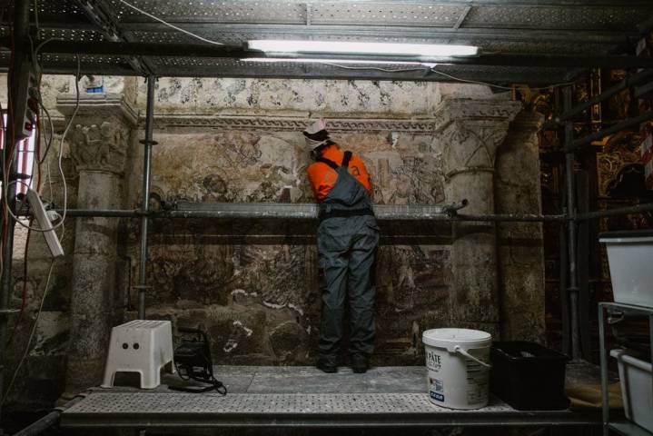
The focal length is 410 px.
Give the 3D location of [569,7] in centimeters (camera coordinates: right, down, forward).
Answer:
(168, -145, 281)

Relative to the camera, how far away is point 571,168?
12.5ft

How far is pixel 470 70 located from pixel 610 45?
1.08m

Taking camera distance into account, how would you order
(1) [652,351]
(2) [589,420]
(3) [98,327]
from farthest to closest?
(3) [98,327] > (2) [589,420] > (1) [652,351]

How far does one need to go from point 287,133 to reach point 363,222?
1.54m

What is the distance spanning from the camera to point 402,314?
4.45 metres

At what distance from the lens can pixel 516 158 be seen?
469 centimetres

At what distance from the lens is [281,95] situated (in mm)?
4658

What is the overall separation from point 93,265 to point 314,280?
7.37 ft

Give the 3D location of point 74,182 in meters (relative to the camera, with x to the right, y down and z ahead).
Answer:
(-2.78, -0.39, 4.48)

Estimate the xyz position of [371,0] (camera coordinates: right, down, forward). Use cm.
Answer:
(29, -144, 270)

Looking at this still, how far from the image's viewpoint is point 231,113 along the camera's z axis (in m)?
4.57

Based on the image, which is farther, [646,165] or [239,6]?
[646,165]

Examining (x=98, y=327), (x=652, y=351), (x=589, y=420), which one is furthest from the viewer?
(x=98, y=327)

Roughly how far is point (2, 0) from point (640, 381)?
437cm

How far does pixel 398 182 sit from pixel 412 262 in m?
0.91

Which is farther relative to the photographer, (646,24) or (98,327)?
(98,327)

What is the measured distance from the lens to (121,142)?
14.2 feet

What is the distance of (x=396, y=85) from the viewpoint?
4719 millimetres

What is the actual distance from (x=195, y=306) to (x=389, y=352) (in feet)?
7.05

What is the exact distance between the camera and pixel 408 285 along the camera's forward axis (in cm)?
449

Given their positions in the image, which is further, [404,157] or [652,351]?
[404,157]

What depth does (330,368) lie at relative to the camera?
11.6 ft
